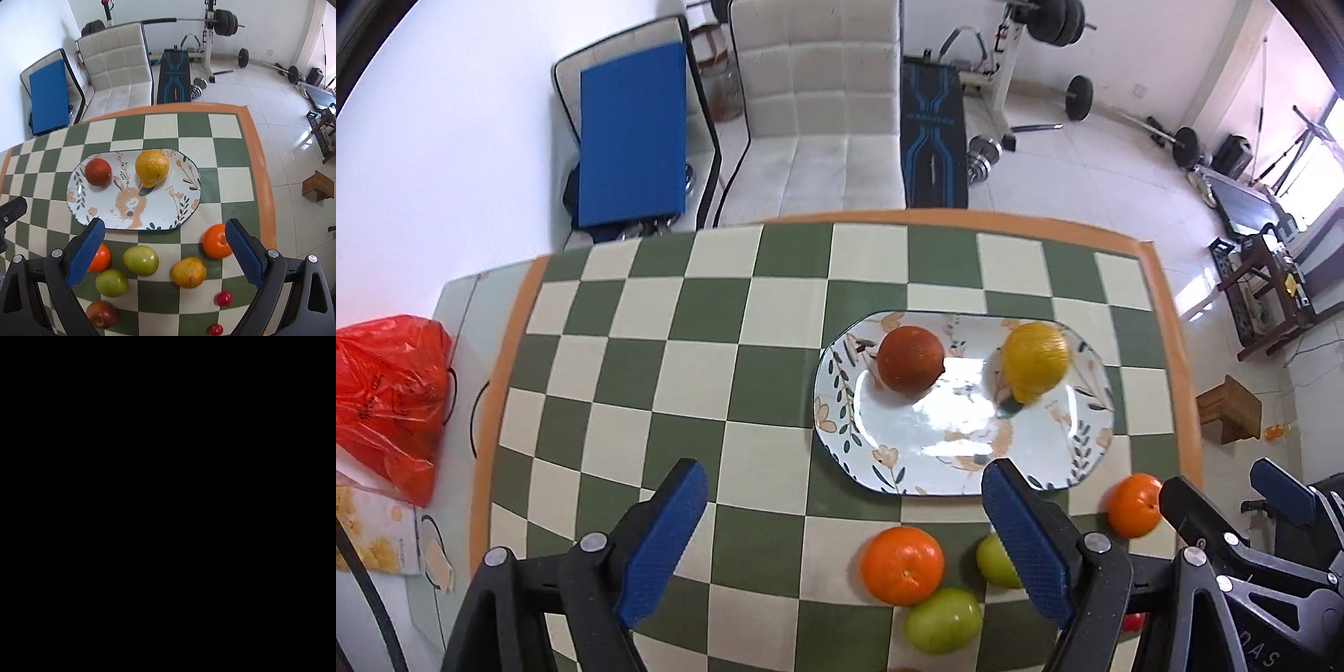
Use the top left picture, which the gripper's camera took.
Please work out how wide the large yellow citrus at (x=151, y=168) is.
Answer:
6.0 cm
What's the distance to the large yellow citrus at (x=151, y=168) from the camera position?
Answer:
26.8 cm
